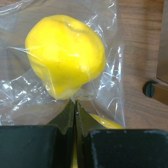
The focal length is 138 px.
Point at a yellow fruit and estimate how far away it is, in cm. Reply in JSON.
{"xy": [66, 56], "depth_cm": 12.5}
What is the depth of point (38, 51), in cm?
12.9
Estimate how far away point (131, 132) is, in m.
0.03
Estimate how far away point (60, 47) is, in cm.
12.5
